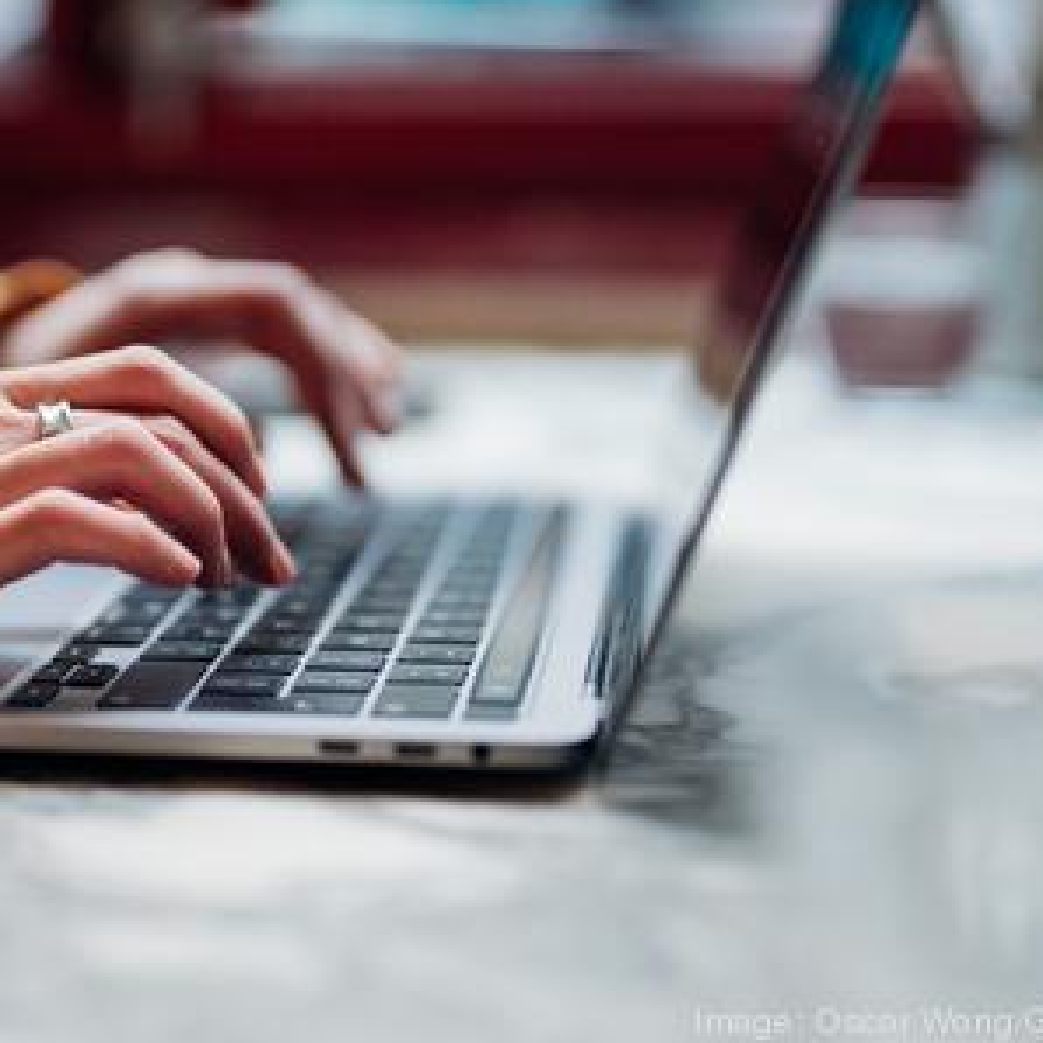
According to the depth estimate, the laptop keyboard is 1.02 metres from the camera.
